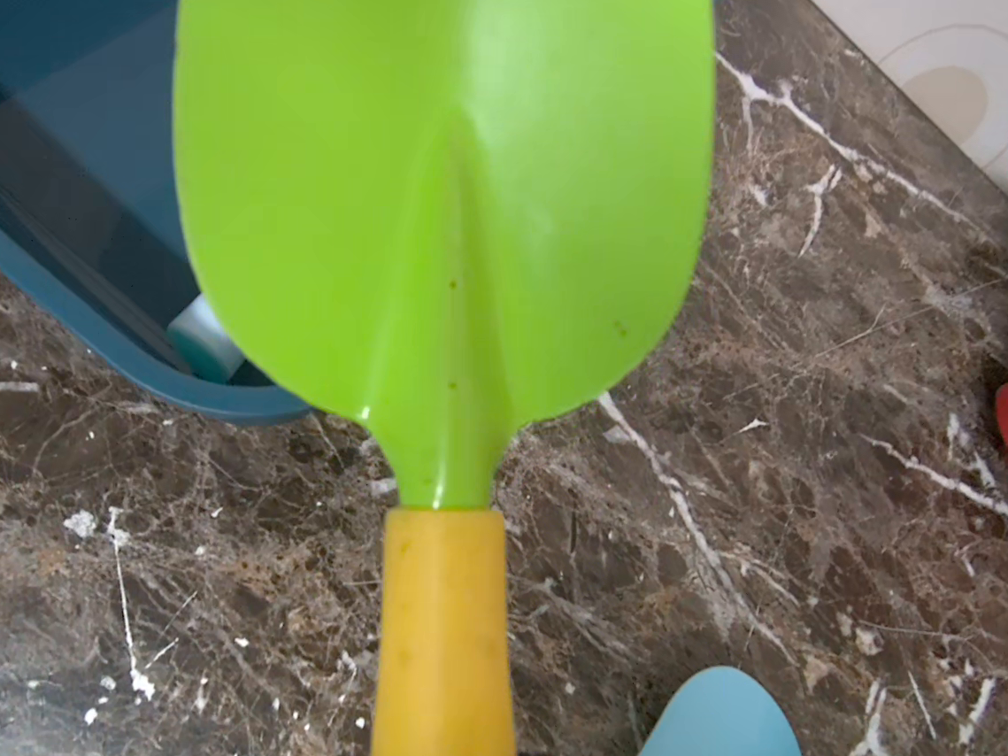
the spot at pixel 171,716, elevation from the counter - 0 mm.
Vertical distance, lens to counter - 235 mm.
